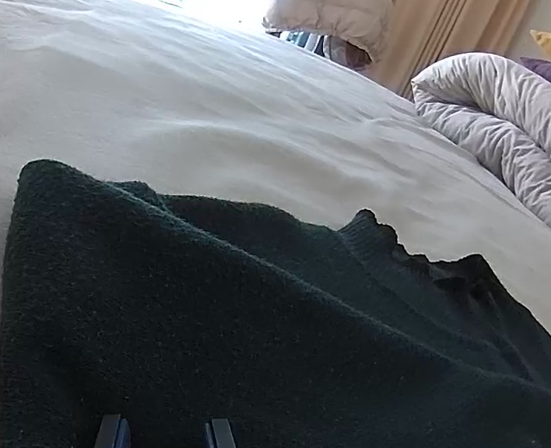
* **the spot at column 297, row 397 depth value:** 14.0 cm
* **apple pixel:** Not found
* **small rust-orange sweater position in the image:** Not in this picture
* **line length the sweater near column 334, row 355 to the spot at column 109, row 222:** 8.8 cm
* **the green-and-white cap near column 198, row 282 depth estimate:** Not in the image
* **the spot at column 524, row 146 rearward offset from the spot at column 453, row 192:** 50.1 cm
